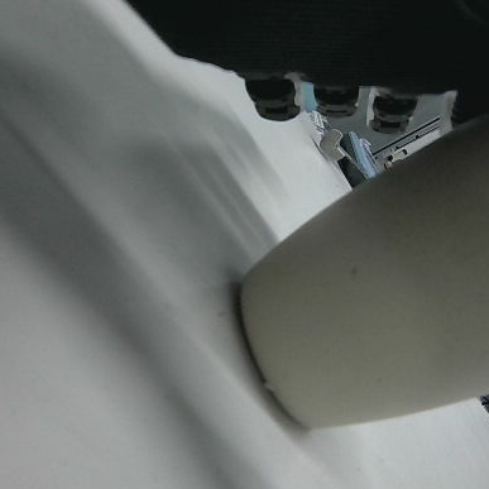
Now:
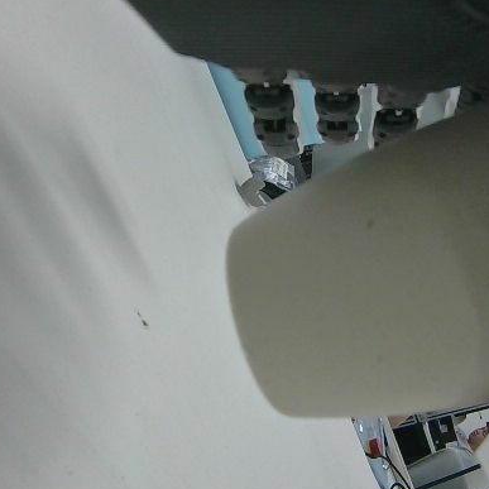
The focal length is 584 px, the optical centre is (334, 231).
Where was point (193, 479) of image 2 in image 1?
[411, 444]
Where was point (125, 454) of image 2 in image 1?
[373, 436]
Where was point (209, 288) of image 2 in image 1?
hidden
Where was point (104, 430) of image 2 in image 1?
hidden
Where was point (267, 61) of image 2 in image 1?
on the gripper
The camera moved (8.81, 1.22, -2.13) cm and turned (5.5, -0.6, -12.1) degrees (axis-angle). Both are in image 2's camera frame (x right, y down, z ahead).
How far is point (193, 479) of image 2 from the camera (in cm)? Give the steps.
In image 1: (411, 444)
Lens distortion: small
Without the rotation = (411, 444) rotated by (-5.5, 0.6, 12.1) degrees = (366, 523)
Parallax in x = 366 - 193 = 173 px
Pixels from centre = 366 - 334 = 32 px
Depth = (focal length * move right - pixels from centre * move ahead) / parallax = (584 * 8.81 - 32 * (-2.13)) / 173 = (5145.04 - (-68.16)) / 173 = 5213.2 / 173 = 30.1 cm
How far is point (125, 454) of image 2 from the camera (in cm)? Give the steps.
In image 1: (373, 436)
Lens distortion: small
Without the rotation = (373, 436) rotated by (-5.5, 0.6, 12.1) degrees = (329, 506)
Parallax in x = 329 - 125 = 204 px
Pixels from centre = 329 - 334 = -5 px
Depth = (focal length * move right - pixels from centre * move ahead) / parallax = (584 * 8.81 - (-5) * (-2.13)) / 204 = (5145.04 - 10.65) / 204 = 5134.39 / 204 = 25.2 cm
